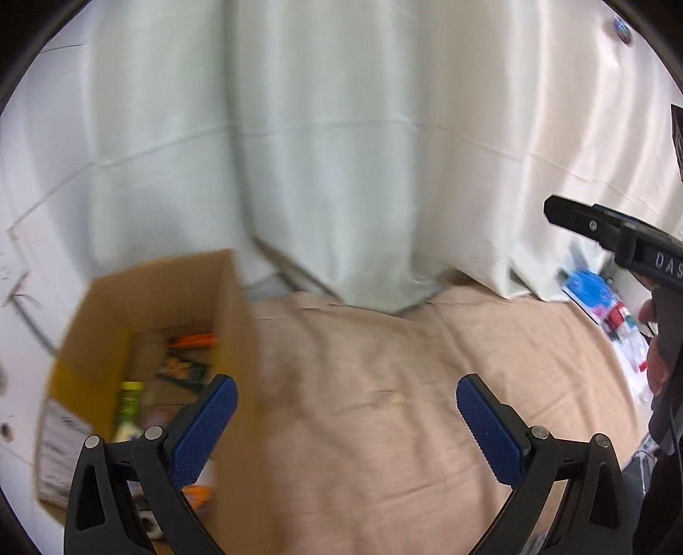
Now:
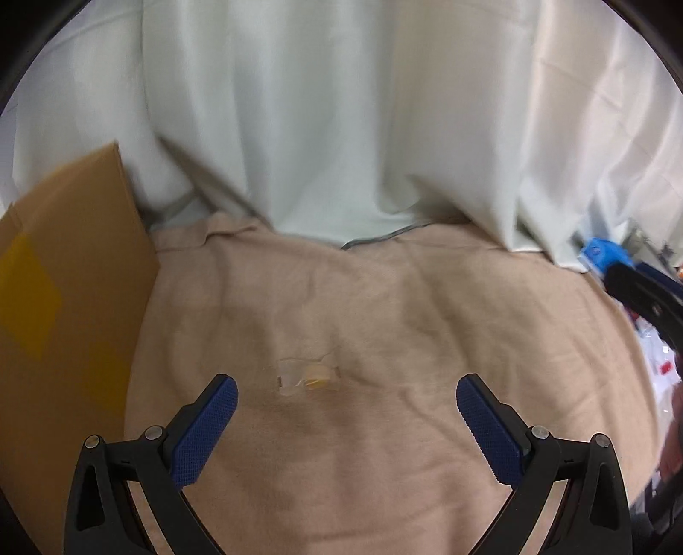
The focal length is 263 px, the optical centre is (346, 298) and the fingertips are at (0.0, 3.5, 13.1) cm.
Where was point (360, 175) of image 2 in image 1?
[401, 258]
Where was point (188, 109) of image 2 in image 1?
[286, 226]
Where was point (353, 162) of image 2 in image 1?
[397, 250]
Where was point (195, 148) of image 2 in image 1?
[288, 252]
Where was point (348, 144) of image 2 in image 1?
[394, 240]
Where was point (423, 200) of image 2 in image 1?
[445, 271]
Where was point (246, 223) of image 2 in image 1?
[325, 300]
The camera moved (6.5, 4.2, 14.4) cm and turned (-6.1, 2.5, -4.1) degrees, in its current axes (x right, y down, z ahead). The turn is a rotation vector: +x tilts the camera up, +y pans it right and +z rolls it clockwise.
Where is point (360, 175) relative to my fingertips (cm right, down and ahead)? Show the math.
Match in image 1: (401, 258)
Lens distortion: too large to triangulate
Estimated depth: about 30.0 cm
Right of the camera: about 1.8 cm
Down from the camera: about -15.3 cm
From the fingertips = (right, down, depth) - fingertips = (1.8, -15.3, 30.0) - (0.0, 3.5, 13.1) = (1.8, -18.8, 16.9) cm
If I closed now, would that point be between the fingertips? no
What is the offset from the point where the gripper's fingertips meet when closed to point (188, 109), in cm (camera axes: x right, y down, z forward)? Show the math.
Match in image 1: (286, 226)
Lens distortion: too large to triangulate
Estimated depth: about 16.2 cm
Right of the camera: about -14.6 cm
Down from the camera: about -17.5 cm
From the fingertips = (right, down, depth) - fingertips = (-14.6, -17.5, 16.2) - (0.0, 3.5, 13.1) = (-14.6, -21.0, 3.1) cm
If I closed now, would that point be between the fingertips? no
